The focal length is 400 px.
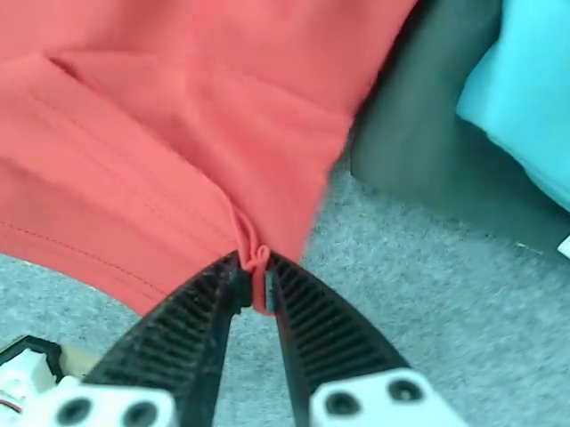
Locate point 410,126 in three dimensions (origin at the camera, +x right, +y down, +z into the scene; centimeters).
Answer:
(4.5, -2.8, 13.9)

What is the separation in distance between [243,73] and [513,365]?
20.1 centimetres

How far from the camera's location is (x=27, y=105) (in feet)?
0.485

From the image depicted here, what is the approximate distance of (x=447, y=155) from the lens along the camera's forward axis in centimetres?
14.2

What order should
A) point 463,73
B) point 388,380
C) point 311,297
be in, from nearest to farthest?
point 388,380 → point 311,297 → point 463,73

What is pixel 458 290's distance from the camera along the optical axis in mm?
195

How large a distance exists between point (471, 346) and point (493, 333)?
1.3cm

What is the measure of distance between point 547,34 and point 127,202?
0.492 feet

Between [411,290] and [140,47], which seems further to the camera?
[411,290]

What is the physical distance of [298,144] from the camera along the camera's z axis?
15.2 cm

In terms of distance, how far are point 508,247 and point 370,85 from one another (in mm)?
105

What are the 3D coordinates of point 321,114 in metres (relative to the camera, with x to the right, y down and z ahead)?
(0.015, -0.034, 0.148)

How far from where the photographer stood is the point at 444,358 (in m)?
0.210

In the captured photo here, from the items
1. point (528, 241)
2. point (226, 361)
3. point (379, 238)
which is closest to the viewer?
point (528, 241)

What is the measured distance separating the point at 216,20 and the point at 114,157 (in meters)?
0.063

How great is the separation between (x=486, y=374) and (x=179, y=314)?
0.616 ft

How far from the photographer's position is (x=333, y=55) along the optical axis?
13.9cm

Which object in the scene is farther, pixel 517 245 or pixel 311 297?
pixel 517 245

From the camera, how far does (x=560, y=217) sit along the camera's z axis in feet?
0.504

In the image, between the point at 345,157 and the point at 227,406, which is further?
the point at 227,406

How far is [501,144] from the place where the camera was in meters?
0.122

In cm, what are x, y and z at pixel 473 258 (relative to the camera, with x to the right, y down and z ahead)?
(8.9, 2.3, 18.8)

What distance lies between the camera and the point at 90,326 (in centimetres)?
19.8
